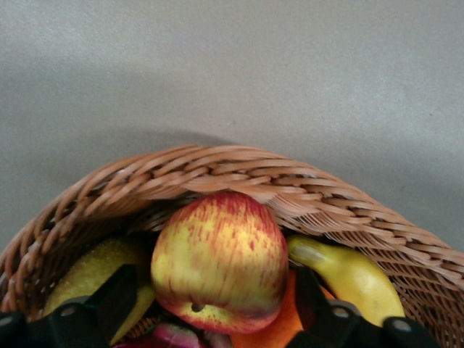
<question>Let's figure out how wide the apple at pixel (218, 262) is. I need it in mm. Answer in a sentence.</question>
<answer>I'd say 64 mm.</answer>
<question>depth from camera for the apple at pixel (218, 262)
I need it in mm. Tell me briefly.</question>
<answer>Roughly 117 mm.</answer>
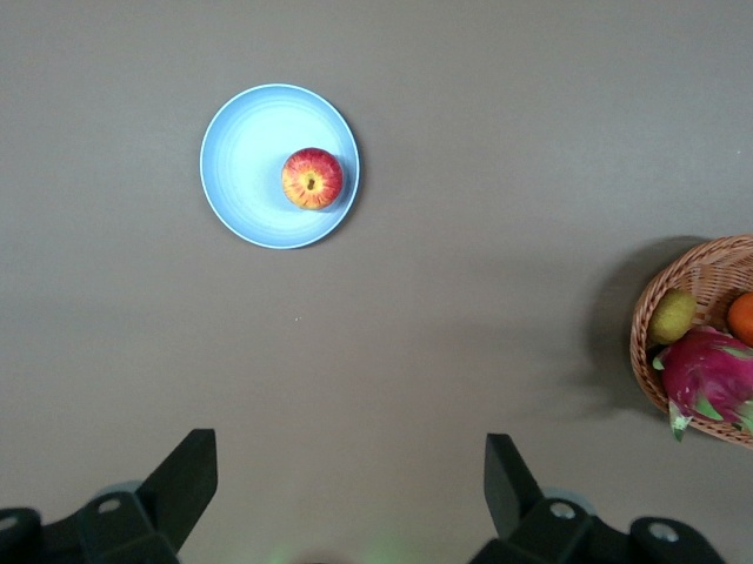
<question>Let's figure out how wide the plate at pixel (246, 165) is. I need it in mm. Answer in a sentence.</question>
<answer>I'd say 201 mm.</answer>
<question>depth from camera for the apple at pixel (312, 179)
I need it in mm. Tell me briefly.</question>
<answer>Roughly 523 mm.</answer>
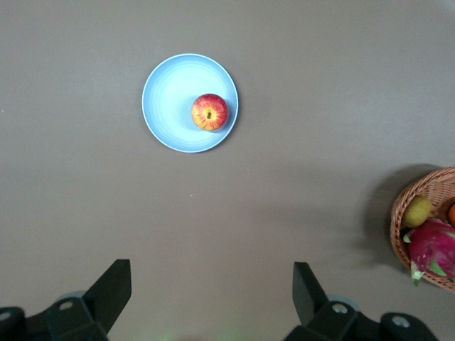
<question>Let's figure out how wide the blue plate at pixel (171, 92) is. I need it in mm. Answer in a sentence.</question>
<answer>I'd say 201 mm.</answer>
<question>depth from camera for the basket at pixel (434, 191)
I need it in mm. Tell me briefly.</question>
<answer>Roughly 590 mm.</answer>
